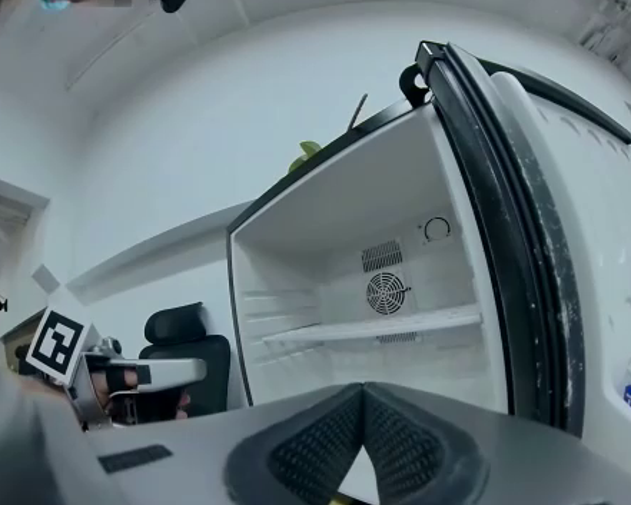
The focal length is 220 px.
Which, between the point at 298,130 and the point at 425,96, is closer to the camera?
the point at 425,96

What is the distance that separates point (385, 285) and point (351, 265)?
93 millimetres

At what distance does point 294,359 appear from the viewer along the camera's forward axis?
415mm

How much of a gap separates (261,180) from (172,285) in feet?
2.247

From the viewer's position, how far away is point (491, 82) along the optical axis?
0.097 metres

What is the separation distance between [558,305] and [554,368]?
3.1cm

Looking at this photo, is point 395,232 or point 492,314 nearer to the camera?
point 492,314

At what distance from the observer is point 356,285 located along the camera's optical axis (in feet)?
1.472

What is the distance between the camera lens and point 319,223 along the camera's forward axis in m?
0.391

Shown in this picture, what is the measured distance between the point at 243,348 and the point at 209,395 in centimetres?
61.8

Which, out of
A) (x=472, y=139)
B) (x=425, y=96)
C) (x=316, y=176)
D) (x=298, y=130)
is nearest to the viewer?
(x=472, y=139)

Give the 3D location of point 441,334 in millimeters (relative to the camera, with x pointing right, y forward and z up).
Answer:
(213, 314, -142)

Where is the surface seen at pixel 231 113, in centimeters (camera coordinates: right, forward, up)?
(-45.5, 102.7, 70.6)

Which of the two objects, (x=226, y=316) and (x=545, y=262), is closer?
(x=545, y=262)

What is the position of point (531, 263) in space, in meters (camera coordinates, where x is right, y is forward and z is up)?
(0.103, 0.072, -0.004)

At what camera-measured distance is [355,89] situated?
890mm

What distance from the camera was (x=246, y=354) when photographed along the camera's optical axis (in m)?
0.359

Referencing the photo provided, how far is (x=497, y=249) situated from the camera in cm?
10.0

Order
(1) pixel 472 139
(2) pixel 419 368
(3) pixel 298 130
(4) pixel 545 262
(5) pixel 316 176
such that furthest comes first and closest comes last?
1. (3) pixel 298 130
2. (2) pixel 419 368
3. (5) pixel 316 176
4. (1) pixel 472 139
5. (4) pixel 545 262

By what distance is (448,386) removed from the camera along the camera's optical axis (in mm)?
287

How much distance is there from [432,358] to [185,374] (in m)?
0.372

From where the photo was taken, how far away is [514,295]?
0.085 metres

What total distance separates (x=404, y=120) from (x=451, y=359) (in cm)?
36.5
